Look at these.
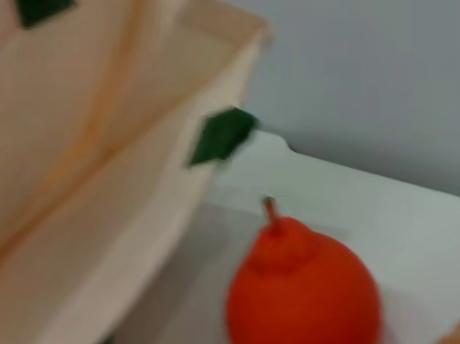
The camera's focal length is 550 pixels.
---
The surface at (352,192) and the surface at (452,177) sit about three inches from each other.
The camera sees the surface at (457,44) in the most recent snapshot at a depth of sixteen inches.
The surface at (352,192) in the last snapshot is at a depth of eighteen inches.
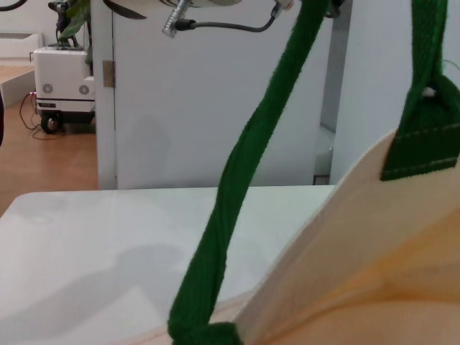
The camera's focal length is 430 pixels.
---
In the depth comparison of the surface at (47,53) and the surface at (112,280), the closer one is the surface at (112,280).
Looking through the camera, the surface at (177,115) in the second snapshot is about thirty-four inches away.
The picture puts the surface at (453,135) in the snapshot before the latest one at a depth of seventeen inches.
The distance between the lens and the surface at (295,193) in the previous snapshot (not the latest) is nineteen inches.
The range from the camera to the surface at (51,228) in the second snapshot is twenty-seven inches.
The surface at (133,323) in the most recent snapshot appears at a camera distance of nineteen inches.
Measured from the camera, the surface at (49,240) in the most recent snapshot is twenty-five inches away.
